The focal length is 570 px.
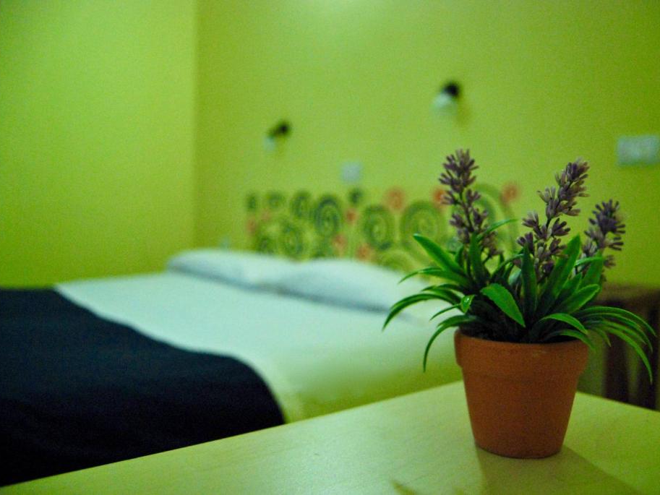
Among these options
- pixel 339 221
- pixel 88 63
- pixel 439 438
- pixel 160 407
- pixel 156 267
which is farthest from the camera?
pixel 156 267

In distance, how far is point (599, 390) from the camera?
136 centimetres

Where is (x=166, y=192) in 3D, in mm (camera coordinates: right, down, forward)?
(-783, -264, 2726)

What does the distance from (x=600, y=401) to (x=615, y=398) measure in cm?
44

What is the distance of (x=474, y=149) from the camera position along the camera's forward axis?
2076 mm

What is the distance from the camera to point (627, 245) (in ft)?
4.53

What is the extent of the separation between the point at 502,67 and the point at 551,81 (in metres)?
0.33

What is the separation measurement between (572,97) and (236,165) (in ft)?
8.07

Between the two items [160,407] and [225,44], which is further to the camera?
[225,44]

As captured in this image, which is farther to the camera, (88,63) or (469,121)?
(469,121)

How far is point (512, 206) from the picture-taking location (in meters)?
1.92

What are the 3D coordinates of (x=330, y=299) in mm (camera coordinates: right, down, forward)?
(0, 209, 2274)

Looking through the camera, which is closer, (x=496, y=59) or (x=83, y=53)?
(x=83, y=53)

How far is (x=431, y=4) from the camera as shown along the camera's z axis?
230 centimetres

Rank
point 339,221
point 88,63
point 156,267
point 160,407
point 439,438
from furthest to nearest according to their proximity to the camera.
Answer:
1. point 156,267
2. point 339,221
3. point 88,63
4. point 160,407
5. point 439,438

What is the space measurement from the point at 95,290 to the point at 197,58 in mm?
1232

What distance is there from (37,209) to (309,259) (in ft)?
5.13

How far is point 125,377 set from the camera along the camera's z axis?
1.28 metres

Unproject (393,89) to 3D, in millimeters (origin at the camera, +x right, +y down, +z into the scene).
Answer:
(282, -698, 2507)

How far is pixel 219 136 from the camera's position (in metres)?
3.76

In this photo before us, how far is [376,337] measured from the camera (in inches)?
65.7

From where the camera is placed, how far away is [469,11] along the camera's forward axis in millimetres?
2110

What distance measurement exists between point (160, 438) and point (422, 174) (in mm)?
1554
